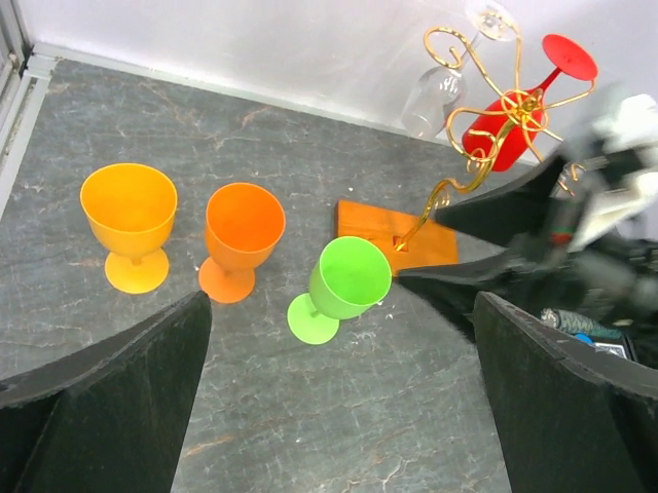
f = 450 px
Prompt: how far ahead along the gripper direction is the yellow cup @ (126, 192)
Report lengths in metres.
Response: 0.264

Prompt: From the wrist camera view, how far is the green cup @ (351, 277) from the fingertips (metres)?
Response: 0.384

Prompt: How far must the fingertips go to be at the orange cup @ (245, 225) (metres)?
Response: 0.399

